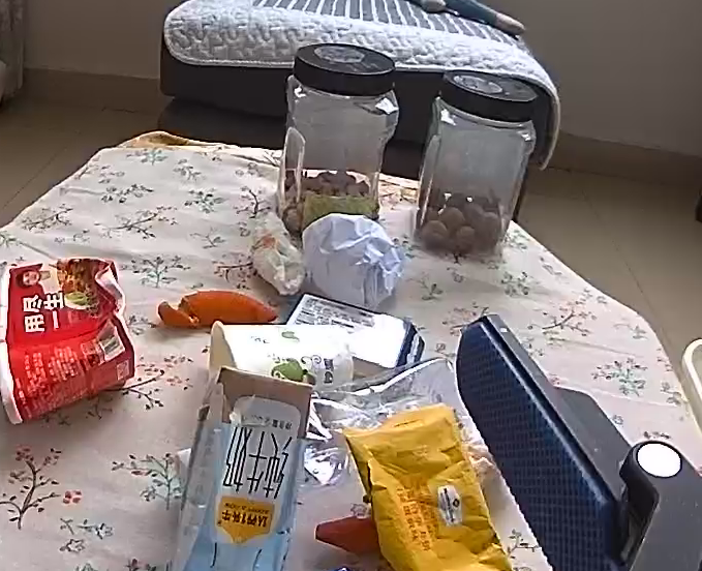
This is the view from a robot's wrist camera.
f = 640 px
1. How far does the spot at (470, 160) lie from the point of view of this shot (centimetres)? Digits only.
55.9
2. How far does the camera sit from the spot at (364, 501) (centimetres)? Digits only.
36.5
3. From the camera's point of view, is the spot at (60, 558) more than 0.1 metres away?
yes
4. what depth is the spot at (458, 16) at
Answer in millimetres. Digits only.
996
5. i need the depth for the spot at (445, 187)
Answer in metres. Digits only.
0.580
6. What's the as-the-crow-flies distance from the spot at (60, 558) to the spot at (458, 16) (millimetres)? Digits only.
977
